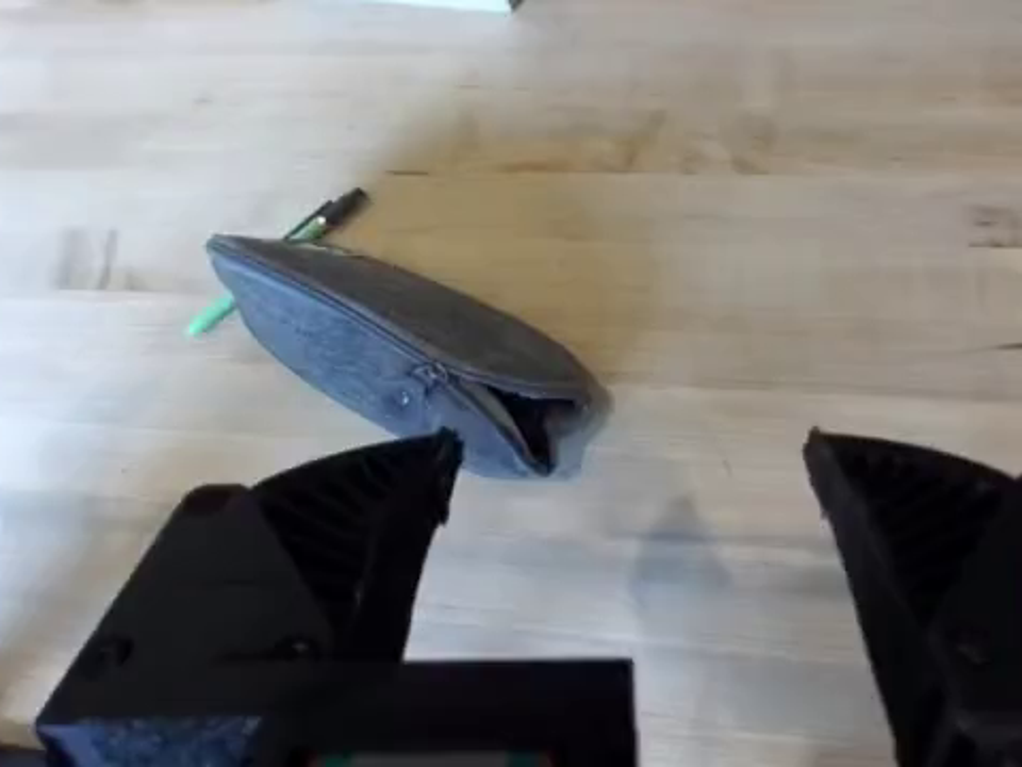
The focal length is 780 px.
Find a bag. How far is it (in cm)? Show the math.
Pixel: (392, 352)
Opposite edges: (214, 264), (589, 437)
Size in the image = sqrt((589 - 214)^2 + (437 - 264)^2) = 413 px
Actual size: about 22.6 cm
Distance = focal length * actual size / size in the image = 780 * 22.6 / 413 = 42.7 cm
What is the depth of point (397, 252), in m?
0.510
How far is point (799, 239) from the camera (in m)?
0.466
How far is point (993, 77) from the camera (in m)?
0.470
